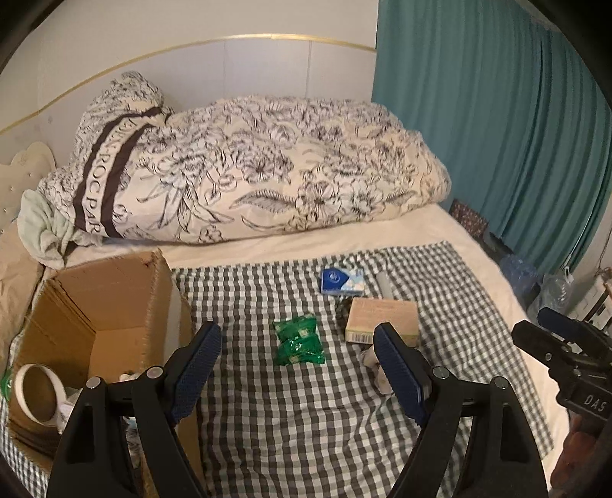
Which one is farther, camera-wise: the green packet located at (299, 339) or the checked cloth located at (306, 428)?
The green packet.

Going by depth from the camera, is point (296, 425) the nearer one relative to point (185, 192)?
Yep.

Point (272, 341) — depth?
33.5 centimetres.

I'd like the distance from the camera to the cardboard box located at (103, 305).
27.0 centimetres.

